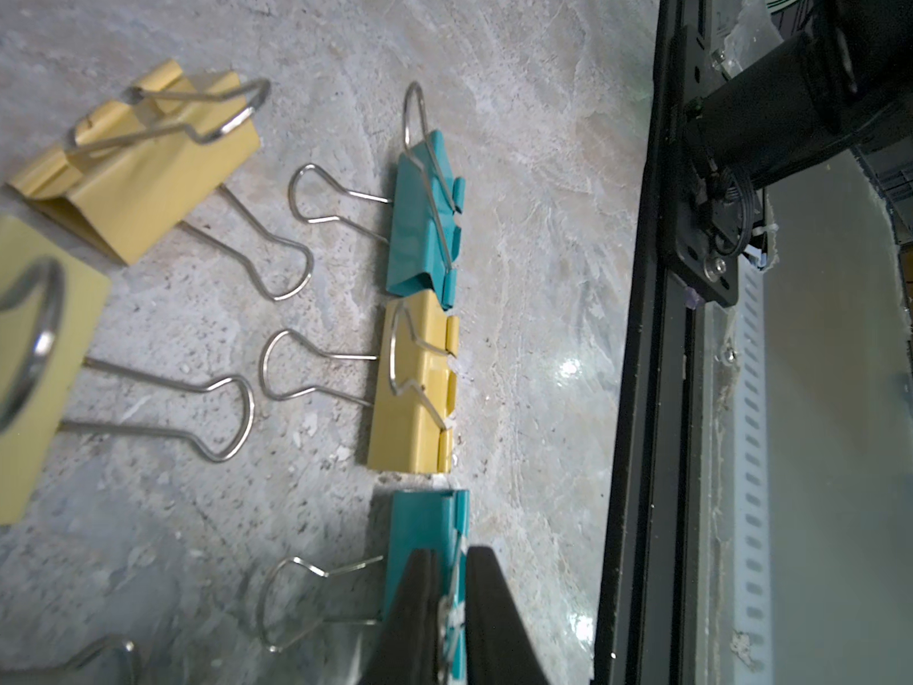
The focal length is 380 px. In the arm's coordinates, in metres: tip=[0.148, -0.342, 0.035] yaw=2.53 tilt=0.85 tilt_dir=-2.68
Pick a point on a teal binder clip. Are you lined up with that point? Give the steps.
Teal binder clip: at (423, 524)
Where the gripper would land, going straight down: (438, 560)
Gap right in the image ~ -0.002 m
Gap up in the image ~ 0.008 m
Image right, in the arm's axes = (cos(yaw), sin(yaw)) = (cos(2.53), sin(2.53)) = (-0.819, 0.574)
Image up, in the arm's axes = (-sin(yaw), cos(yaw)) = (-0.574, -0.819)
Move = gap right * image right + gap up * image up = -0.002 * (-0.819, 0.574) + 0.008 * (-0.574, -0.819) = (-0.003, -0.008) m
Goal = tip + move = (0.148, -0.342) + (-0.003, -0.008) = (0.145, -0.350) m
Length of the move = sqrt((-0.003)**2 + (-0.008)**2) = 0.009 m
Lined up (within 0.02 m)? 0.009 < 0.02, so yes
